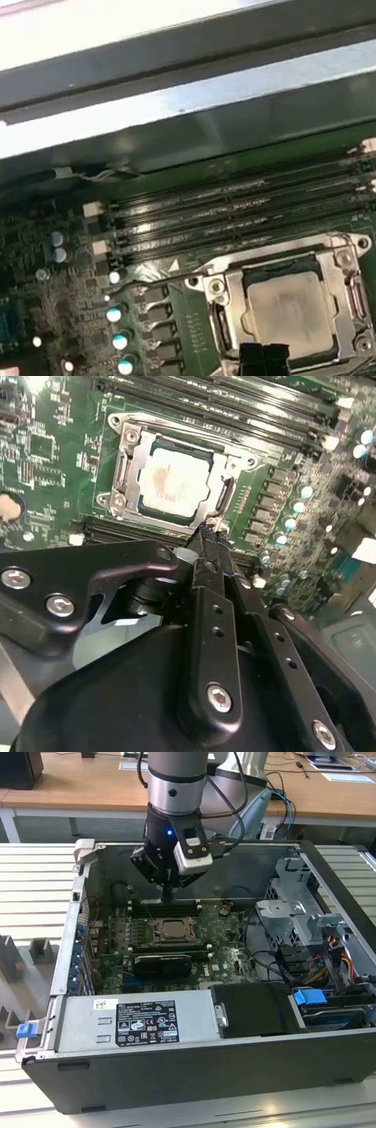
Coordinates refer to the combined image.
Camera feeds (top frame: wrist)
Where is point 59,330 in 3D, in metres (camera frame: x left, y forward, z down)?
(0.070, 0.253, 0.079)

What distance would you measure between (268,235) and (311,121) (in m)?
0.068

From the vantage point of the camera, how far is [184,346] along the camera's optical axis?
9.54 inches

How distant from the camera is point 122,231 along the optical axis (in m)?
0.246

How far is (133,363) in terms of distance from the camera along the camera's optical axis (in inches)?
9.57

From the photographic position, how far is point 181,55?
96mm

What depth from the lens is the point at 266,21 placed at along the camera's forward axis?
0.307 ft

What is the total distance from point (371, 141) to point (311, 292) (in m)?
0.084

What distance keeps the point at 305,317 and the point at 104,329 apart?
10.9 cm

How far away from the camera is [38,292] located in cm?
25.6

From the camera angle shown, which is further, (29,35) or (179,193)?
(29,35)

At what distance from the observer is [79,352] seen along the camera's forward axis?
0.250 metres

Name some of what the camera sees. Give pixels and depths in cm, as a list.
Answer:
- silvery cpu cover [363, 305]: 22.3 cm
- thin metal lever [156, 281]: 24.6 cm

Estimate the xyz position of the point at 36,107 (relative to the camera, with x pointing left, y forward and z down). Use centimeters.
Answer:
(3.3, 10.2, -1.8)

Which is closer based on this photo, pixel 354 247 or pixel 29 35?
pixel 354 247

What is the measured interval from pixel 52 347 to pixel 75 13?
0.650 ft

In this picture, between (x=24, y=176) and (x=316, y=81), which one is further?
(x=24, y=176)

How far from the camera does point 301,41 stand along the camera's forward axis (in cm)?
9.4
